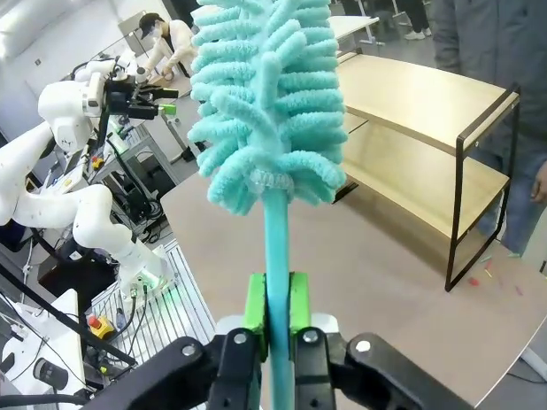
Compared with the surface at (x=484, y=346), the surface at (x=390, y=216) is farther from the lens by 30.0 centimetres.
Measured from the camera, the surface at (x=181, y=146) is 335.2 centimetres away.
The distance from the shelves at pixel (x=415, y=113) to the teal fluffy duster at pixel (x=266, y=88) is 37.9 centimetres.
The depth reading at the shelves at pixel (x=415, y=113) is 42.7 centimetres.
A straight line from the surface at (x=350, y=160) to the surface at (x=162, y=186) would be 225.1 centimetres long.
